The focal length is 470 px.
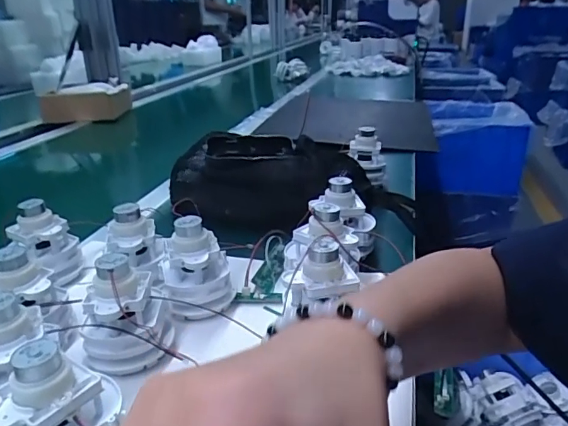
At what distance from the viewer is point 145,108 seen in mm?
2097

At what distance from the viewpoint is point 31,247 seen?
45.1 centimetres

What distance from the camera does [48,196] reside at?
4.443 ft

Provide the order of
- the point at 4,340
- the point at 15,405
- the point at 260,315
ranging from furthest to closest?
1. the point at 260,315
2. the point at 4,340
3. the point at 15,405

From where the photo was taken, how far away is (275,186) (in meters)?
0.55

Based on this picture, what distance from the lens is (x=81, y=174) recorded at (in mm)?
1317

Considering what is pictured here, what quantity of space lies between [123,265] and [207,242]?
0.08 m

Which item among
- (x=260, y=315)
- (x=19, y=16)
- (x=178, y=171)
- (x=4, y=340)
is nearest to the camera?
(x=4, y=340)

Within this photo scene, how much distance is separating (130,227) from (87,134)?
2.857ft

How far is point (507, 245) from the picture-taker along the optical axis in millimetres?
300

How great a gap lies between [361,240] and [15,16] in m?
2.26

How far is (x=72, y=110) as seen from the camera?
1169mm

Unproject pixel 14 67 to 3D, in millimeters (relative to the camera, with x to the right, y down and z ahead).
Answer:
(-1074, -579, 1846)

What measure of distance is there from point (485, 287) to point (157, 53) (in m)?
2.76

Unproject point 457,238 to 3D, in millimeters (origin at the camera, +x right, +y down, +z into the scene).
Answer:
(719, 106, 1970)

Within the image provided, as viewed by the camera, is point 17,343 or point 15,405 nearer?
point 15,405

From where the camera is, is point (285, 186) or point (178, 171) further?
point (178, 171)

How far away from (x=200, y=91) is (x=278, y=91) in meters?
0.75

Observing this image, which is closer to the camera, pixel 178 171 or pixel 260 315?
pixel 260 315

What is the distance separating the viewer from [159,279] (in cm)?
43.4

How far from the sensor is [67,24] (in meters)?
2.19

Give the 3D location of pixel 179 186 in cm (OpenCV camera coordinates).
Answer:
(-14.4, -3.7, 64.6)

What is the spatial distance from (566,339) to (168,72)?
2776 millimetres
